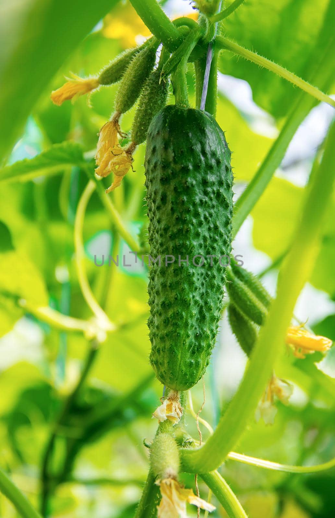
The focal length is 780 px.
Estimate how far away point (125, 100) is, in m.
0.299
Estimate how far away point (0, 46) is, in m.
0.177
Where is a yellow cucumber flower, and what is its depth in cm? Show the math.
Pixel: (112, 154)
Opposite edges: (109, 121), (115, 187)
Span in the image = √((115 − 109)² + (187 − 121)²) = 66 px
Real span ≈ 2.6 cm
Depth = focal length × real span / span in the image = 780 × 2.6 / 66 = 30.7 cm
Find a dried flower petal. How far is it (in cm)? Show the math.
Pixel: (73, 89)
Opposite edges: (51, 99), (97, 79)
Span in the image = √((97 − 51)² + (99 − 79)²) = 50 px
Real span ≈ 2.1 cm
Depth = focal length × real span / span in the image = 780 × 2.1 / 50 = 32.8 cm
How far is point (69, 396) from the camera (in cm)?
47.6
